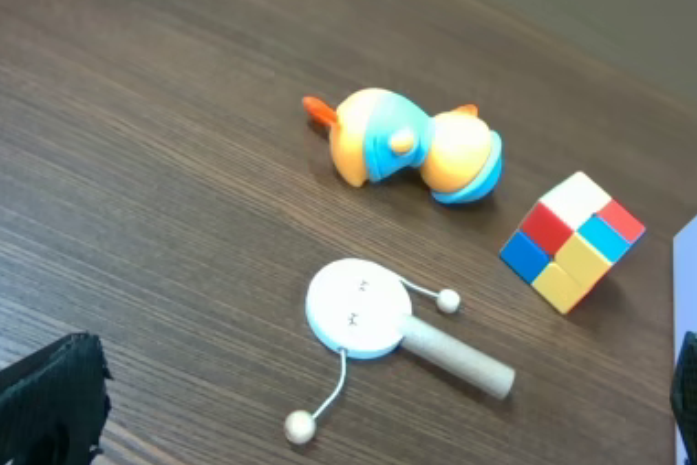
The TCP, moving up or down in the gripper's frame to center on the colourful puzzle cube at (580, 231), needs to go 10 centimeters down.
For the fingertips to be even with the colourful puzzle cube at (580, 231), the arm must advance 19 centimeters.
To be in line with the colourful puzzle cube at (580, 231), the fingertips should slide 10 centimeters right.
